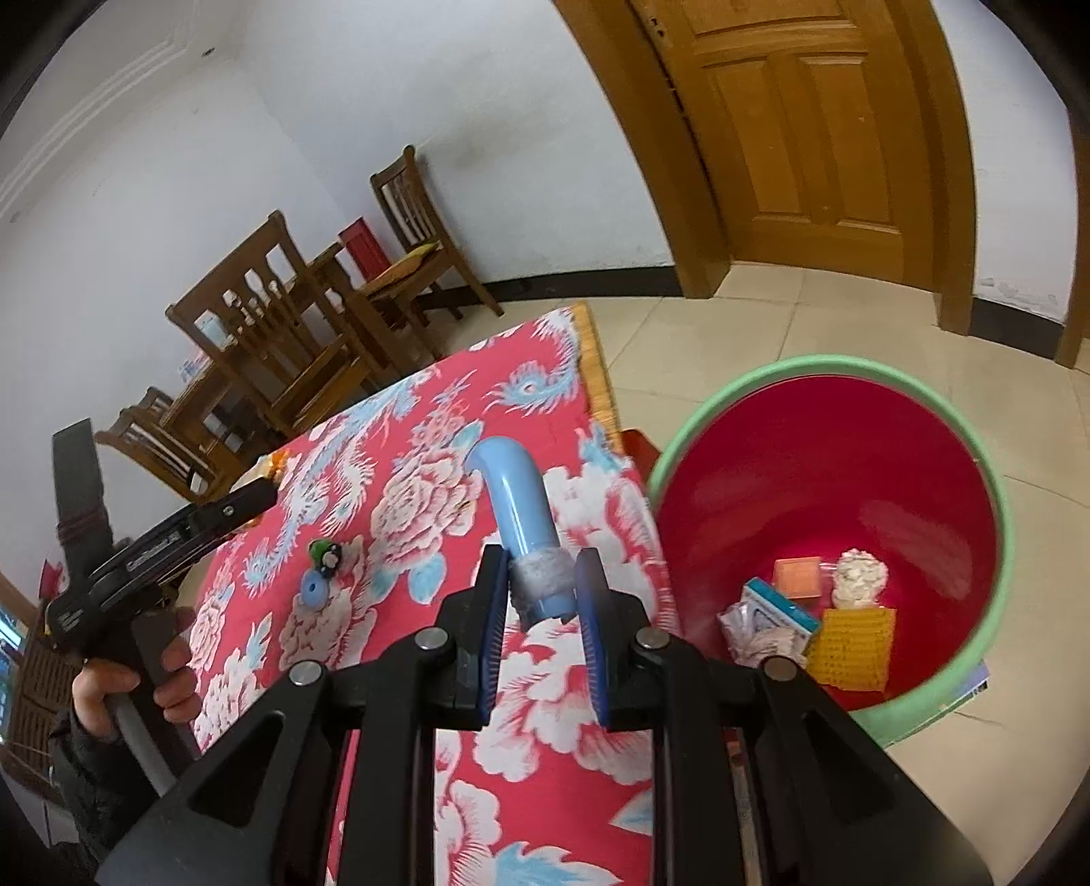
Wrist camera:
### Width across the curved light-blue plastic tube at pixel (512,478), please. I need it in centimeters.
around 1.8 centimeters

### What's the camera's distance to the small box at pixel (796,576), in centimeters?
around 34.6 centimeters

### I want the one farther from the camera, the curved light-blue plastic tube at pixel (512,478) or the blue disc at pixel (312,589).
the blue disc

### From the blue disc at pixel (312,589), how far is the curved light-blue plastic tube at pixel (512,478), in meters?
around 0.273 meters

